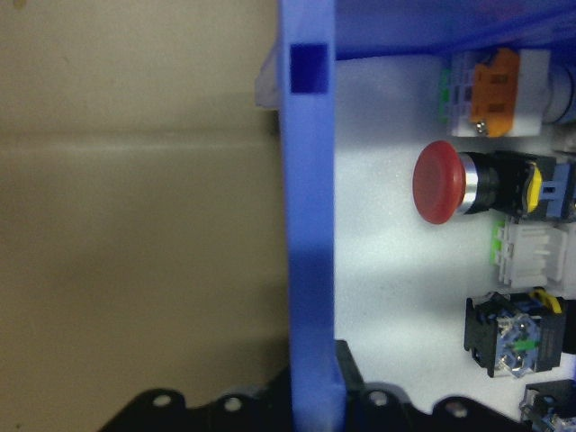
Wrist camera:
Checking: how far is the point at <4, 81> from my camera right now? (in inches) 9 inches
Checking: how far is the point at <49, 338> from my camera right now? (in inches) 10 inches
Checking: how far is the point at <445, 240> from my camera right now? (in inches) 8 inches
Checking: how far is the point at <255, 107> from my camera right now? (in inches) 10 inches
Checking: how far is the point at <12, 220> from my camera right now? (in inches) 10 inches
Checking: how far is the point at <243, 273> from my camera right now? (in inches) 11 inches
